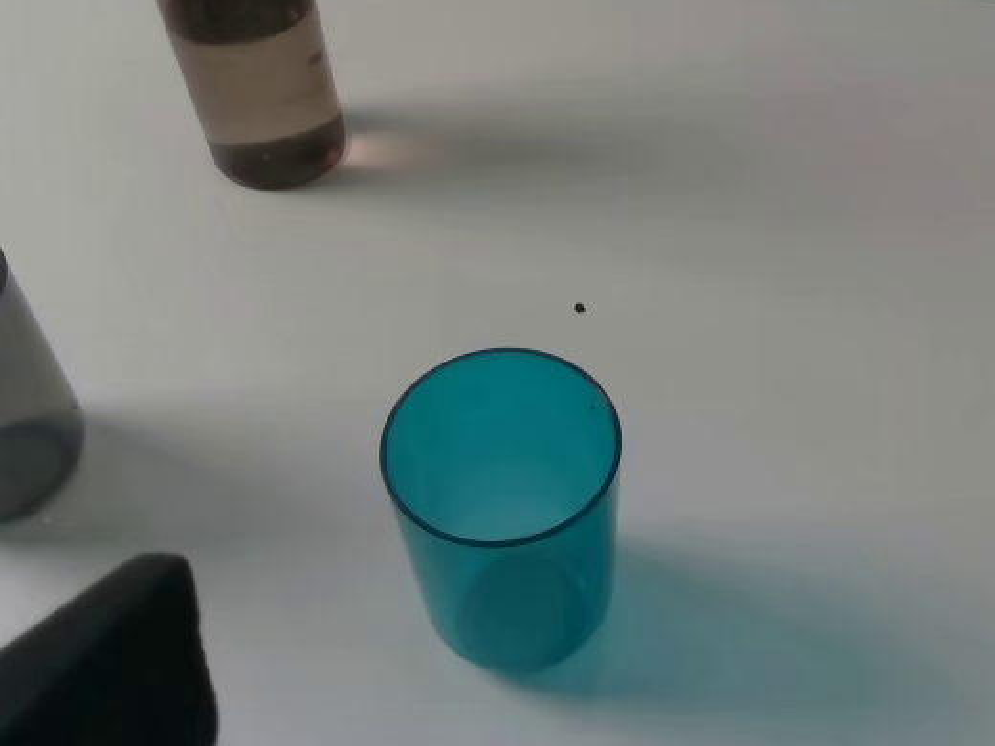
how far sideways is the teal cup at (506, 505) from the tool tip
(Unit: inches)
=> left 1.3 inches
After going 20 inches forward, am I still short of the teal cup at (506, 505)?
=> no
